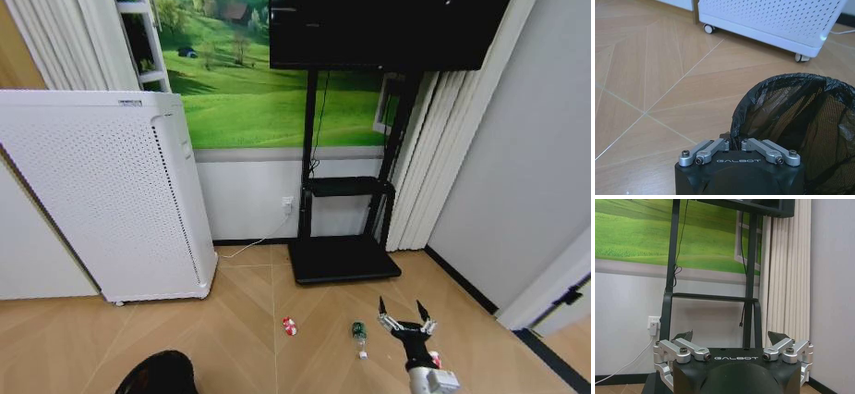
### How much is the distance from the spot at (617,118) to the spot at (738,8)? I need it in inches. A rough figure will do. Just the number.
24

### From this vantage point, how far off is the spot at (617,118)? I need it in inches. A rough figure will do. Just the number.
20

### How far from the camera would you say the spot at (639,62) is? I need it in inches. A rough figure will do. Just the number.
27

